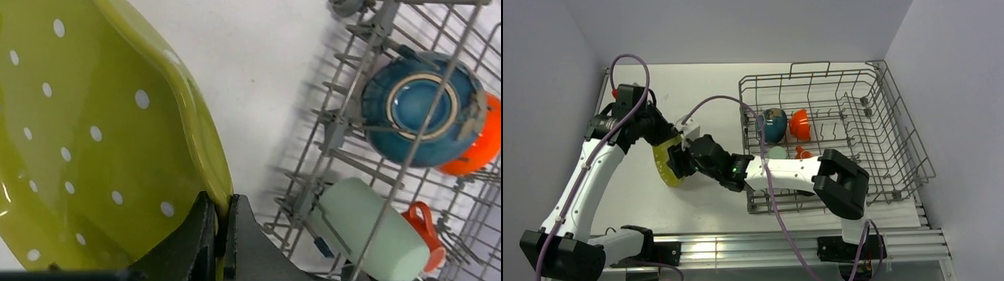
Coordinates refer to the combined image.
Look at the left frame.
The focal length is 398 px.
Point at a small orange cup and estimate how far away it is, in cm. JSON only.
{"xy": [423, 221], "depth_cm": 45.7}
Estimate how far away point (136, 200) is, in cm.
18.9
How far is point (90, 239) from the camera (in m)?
0.223
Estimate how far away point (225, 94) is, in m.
0.379
